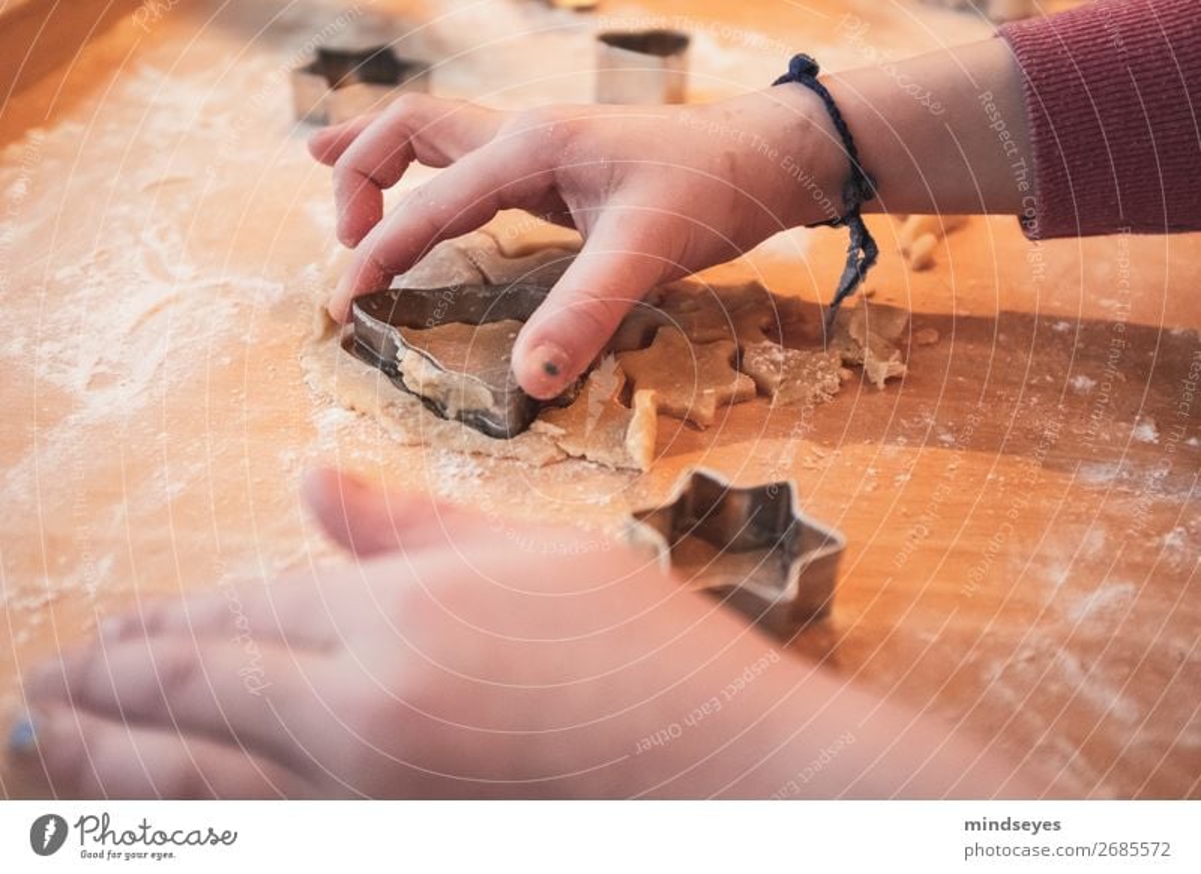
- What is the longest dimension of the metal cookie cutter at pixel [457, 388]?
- 7.0 cm
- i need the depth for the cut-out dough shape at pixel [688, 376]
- 51.7 cm
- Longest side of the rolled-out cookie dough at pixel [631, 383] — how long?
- 17.9 cm
